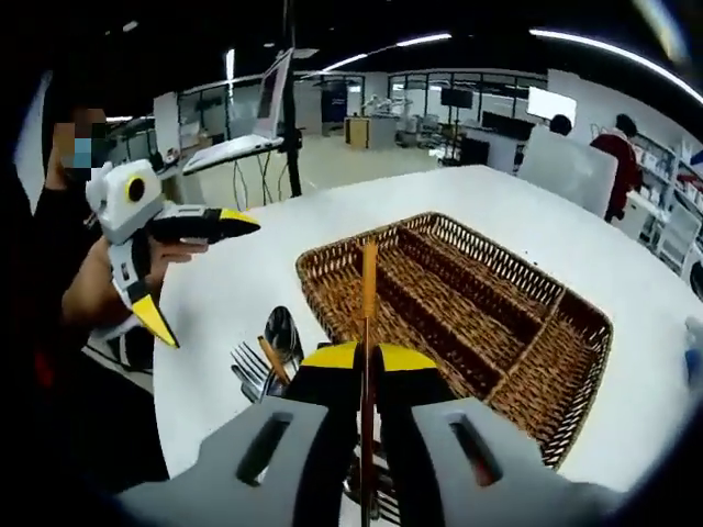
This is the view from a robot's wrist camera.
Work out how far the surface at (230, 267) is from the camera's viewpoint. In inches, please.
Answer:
13.9 inches.
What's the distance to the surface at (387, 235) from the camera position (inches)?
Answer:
13.7 inches.
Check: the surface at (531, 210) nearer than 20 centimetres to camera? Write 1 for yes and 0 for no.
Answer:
0
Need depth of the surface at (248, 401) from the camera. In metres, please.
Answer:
0.172 metres.
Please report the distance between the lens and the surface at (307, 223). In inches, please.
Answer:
18.9 inches.
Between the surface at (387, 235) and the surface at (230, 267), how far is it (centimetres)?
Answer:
27.0 centimetres.
